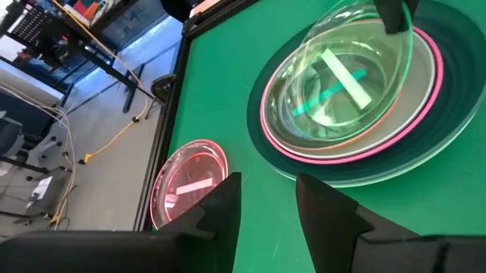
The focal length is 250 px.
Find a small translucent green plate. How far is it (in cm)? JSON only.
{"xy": [342, 83], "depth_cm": 28.1}
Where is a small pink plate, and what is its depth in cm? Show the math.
Location: (190, 182)
Edge pixels: (150, 206), (221, 148)
Size in the image = √((221 − 150)² + (206 − 148)²) = 92 px
Real size ≈ 15.3 cm
Distance = focal length × real size ÷ size in the image = 250 × 15.3 ÷ 92 = 41.6 cm
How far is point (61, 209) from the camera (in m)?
2.59
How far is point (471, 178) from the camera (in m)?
0.21
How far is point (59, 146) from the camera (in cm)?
343.1
